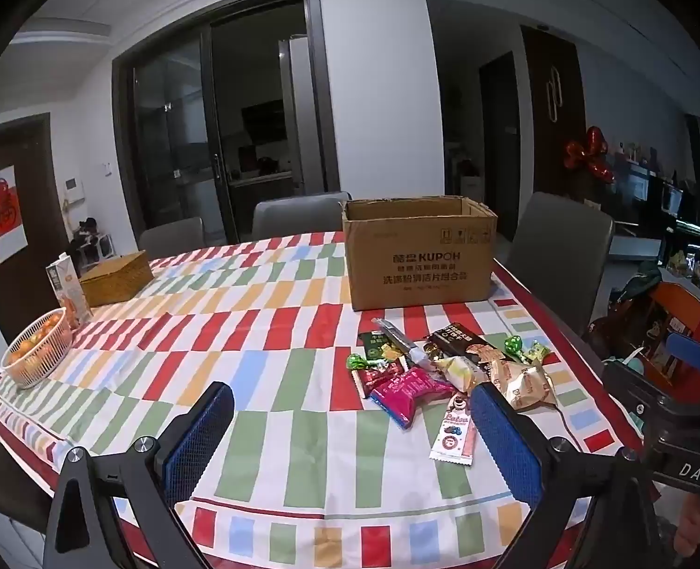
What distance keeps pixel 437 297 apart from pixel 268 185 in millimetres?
3495

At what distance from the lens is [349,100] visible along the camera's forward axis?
1.32 meters

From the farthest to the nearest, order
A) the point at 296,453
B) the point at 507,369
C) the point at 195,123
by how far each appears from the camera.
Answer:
the point at 195,123, the point at 507,369, the point at 296,453

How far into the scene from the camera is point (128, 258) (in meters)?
0.67

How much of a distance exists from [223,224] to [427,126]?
4.600 feet

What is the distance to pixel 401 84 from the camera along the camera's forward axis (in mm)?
1262

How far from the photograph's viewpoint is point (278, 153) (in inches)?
136.39

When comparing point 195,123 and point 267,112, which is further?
point 267,112

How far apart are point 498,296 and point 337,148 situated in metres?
1.30

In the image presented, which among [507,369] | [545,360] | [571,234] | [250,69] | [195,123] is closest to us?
[507,369]

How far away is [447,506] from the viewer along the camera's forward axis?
0.17m

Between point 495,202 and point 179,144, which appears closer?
point 179,144

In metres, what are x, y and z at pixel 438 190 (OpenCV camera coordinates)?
(0.504, -0.548, 1.535)

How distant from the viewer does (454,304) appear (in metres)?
0.45

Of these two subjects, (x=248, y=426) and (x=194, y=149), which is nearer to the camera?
(x=248, y=426)

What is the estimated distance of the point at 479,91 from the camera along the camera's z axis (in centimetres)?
279.0

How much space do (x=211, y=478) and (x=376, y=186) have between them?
5.088 feet

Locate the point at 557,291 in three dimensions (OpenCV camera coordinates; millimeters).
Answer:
(634, 10, 713)

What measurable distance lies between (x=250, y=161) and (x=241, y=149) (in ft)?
0.74

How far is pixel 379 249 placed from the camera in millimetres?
408

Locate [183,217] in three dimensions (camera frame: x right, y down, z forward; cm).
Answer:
(-117.5, -49.1, 175.5)

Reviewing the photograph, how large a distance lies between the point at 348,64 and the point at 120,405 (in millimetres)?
1681

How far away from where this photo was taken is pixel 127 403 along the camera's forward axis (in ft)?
0.96
